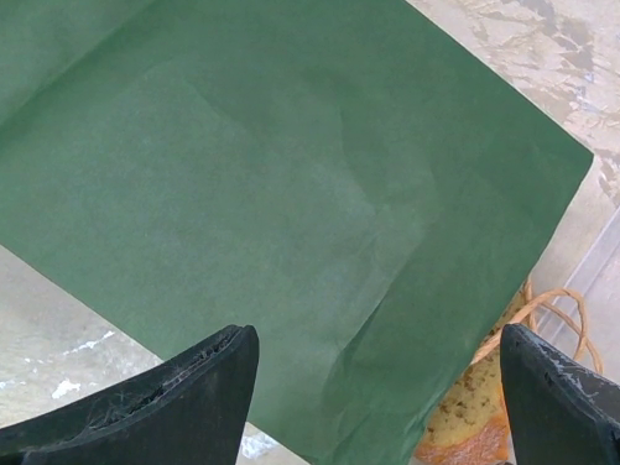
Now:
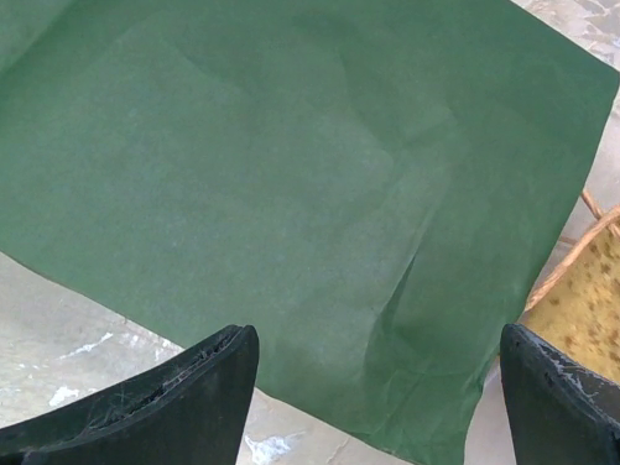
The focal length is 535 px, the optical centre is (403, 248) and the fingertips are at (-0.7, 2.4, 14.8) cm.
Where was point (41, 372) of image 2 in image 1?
[45, 367]
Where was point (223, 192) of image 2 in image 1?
[222, 217]
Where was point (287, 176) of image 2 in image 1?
[280, 209]
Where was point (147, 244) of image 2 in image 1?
[142, 260]
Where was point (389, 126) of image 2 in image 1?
[375, 180]
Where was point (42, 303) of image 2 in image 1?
[48, 302]
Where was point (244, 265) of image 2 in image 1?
[226, 289]
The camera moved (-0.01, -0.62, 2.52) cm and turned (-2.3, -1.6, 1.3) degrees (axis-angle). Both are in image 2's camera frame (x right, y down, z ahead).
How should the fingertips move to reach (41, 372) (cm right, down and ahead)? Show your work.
Same point in image 1: (45, 367)
Lens distortion: small
Without the rotation = (45, 367) rotated by (2.3, 1.6, -1.3) degrees = (72, 350)
Parallax in x = 72 - 41 = 31 px
Pixels from centre = 72 - 403 = -331 px
Depth = (focal length * move right - pixels from centre * move ahead) / parallax = (535 * (-0.01) - (-331) * 2.52) / 31 = (-5.35 - (-834.12)) / 31 = 828.77 / 31 = 26.7 cm
Right of the camera: about -18.3 cm
Down from the camera: about 6.3 cm
Offset = (right, down, depth) - fingertips = (-18.3, 6.3, 26.7) - (-0.7, 2.4, 14.8) = (-17.6, 3.9, 11.9) cm
Would closing now pinch that exact spot? no
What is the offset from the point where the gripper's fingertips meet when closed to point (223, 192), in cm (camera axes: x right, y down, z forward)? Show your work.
Same point in image 1: (222, 217)
Lens distortion: too large to triangulate
Estimated depth: about 19.5 cm
Right of the camera = (x - centre x) * depth / focal length = (223 - 403) * 19.5 / 535 = -6.6 cm
Down from the camera = (y - centre y) * depth / focal length = (192 - 248) * 19.5 / 535 = -2.0 cm
Offset = (right, down, depth) - fingertips = (-6.6, -2.0, 19.5) - (-0.7, 2.4, 14.8) = (-5.9, -4.4, 4.7) cm
Would closing now pinch that exact spot? no
